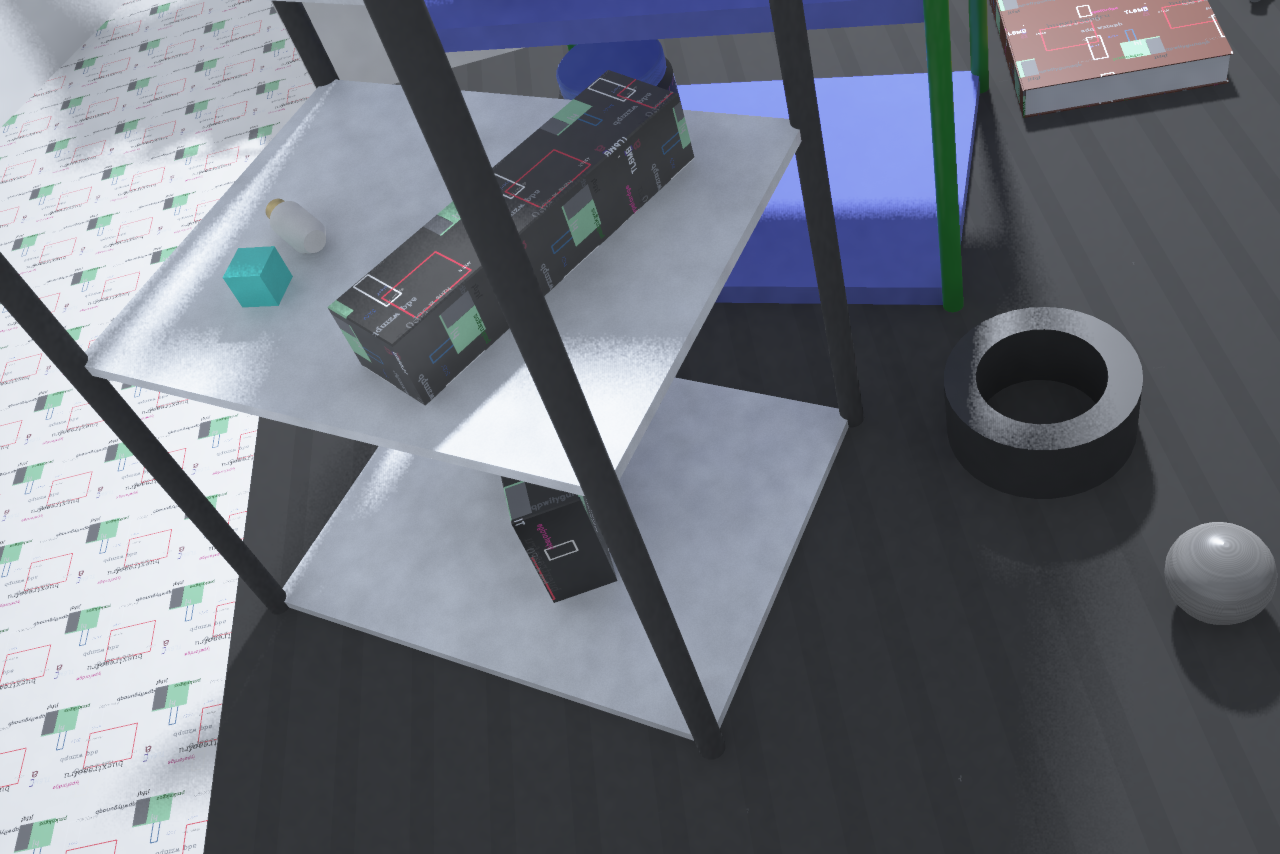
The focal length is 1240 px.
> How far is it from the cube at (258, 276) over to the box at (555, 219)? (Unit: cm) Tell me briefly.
Straight-line distance, the cube at (258, 276) to the box at (555, 219): 16.1 centimeters.
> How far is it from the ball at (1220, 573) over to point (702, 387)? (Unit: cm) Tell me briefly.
Straight-line distance, the ball at (1220, 573) to point (702, 387): 35.3 centimeters.
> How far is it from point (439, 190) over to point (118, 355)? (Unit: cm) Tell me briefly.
Straight-line distance, point (439, 190) to point (118, 355): 18.9 centimeters.
